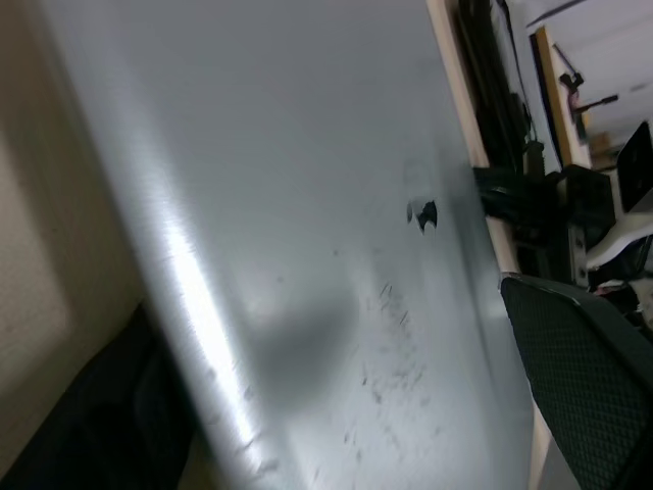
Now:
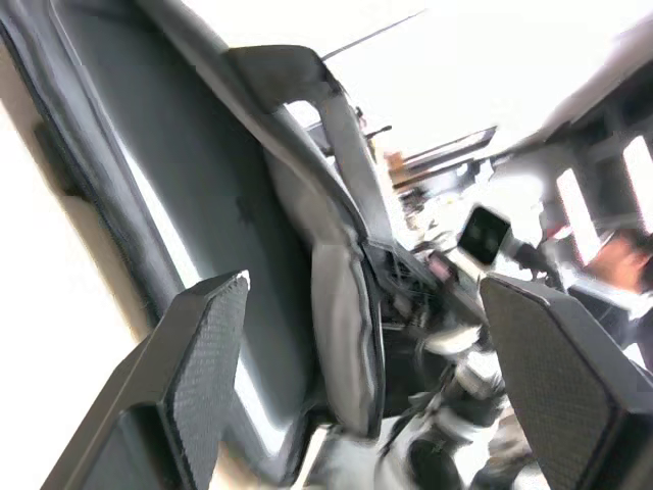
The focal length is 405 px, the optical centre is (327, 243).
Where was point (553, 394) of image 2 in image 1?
on the gripper
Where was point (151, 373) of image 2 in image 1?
on the gripper
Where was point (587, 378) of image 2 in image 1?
on the gripper
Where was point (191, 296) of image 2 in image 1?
on the gripper
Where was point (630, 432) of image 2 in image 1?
on the gripper
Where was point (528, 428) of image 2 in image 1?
on the gripper
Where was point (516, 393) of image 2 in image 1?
on the gripper
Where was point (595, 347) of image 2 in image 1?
on the gripper
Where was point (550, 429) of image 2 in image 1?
on the gripper
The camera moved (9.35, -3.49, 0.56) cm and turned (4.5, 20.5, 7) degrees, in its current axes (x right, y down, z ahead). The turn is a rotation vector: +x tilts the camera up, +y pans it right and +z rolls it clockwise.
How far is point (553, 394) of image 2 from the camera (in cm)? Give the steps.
In image 1: it moves with the camera, so can't triangulate
Depth by eye ≈ 7.2 cm
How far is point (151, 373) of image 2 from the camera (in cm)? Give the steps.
In image 1: it moves with the camera, so can't triangulate
Depth by eye ≈ 6.2 cm
